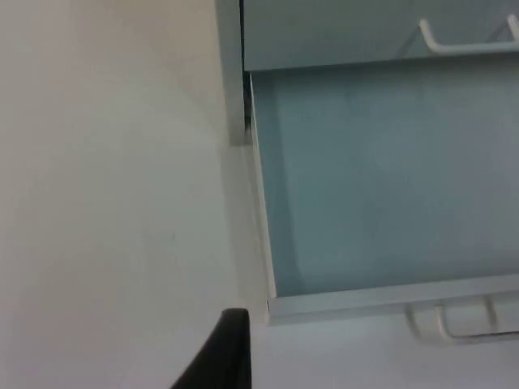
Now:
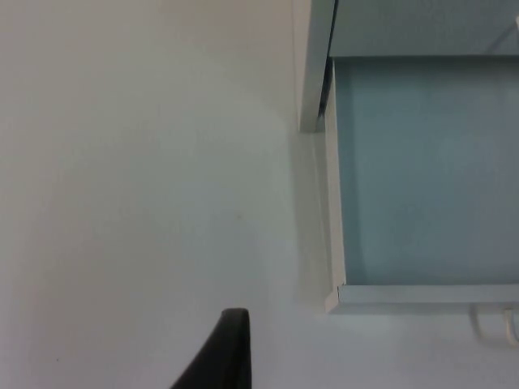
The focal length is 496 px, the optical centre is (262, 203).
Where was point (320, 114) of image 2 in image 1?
[247, 127]
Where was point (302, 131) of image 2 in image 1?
[232, 145]
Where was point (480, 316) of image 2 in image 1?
[416, 314]
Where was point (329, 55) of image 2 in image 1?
[245, 69]
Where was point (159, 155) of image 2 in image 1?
[86, 180]
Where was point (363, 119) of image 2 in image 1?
[291, 129]
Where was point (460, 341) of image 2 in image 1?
[397, 341]
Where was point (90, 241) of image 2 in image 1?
[17, 276]
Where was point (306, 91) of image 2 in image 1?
[228, 106]
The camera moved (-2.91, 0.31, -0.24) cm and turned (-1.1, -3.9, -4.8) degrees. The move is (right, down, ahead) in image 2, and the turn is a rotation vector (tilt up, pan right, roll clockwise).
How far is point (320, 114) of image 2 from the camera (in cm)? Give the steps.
In image 1: (247, 127)
Lens distortion: small
With the camera's turn undone = (247, 127) rotated by (1.1, 3.9, 4.8) degrees = (288, 118)
Shift in x = 288 - 320 = -32 px
Pixels from centre = 288 - 262 = 26 px
Depth = (focal length * move right - pixels from centre * move ahead) / shift = (496 * (-2.91) - 26 * (-0.24)) / (-32) = (-1443.36 - (-6.24)) / (-32) = -1437.12 / (-32) = 44.9 cm
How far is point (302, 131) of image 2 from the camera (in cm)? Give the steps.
In image 1: (232, 145)
Lens distortion: small
With the camera's turn undone = (232, 145) rotated by (1.1, 3.9, 4.8) degrees = (271, 135)
Shift in x = 271 - 302 = -31 px
Pixels from centre = 271 - 262 = 9 px
Depth = (focal length * move right - pixels from centre * move ahead) / shift = (496 * (-2.91) - 9 * (-0.24)) / (-31) = (-1443.36 - (-2.16)) / (-31) = -1441.2 / (-31) = 46.5 cm
